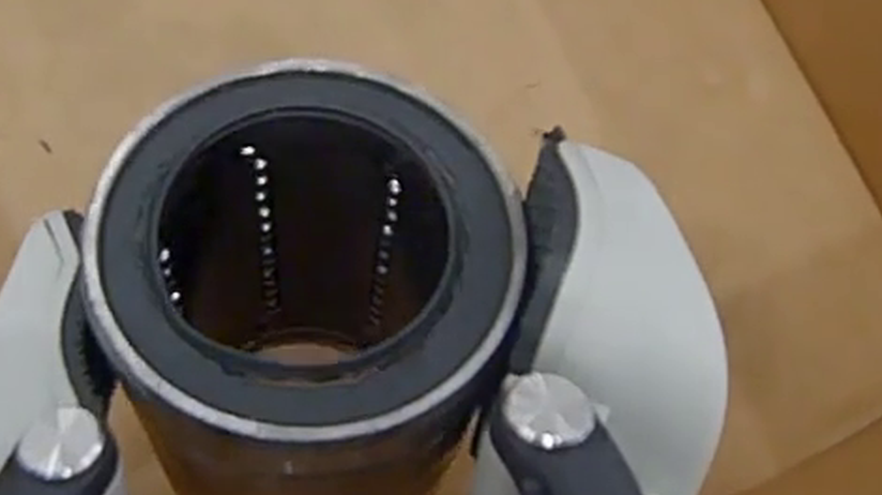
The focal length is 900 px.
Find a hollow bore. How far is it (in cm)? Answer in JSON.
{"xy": [293, 484], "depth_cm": 10.5}
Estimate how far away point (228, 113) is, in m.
0.11
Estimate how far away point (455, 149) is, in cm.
11.2
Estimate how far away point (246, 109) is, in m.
0.11
